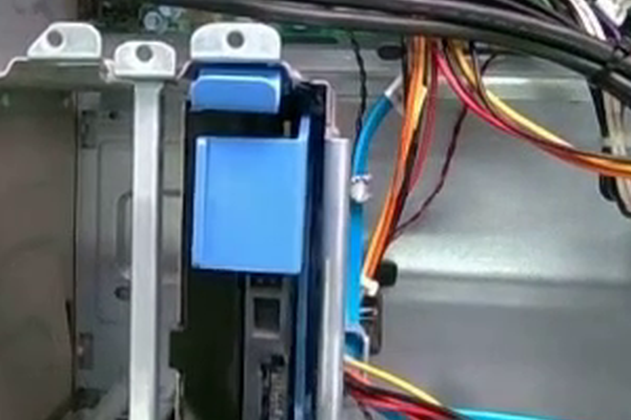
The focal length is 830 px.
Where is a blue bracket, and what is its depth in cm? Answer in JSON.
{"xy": [247, 198], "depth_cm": 16.2}
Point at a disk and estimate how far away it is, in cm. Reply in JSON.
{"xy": [247, 351], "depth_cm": 16.9}
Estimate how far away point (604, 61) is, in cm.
22.6
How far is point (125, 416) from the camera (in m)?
0.282
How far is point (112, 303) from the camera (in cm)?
32.9
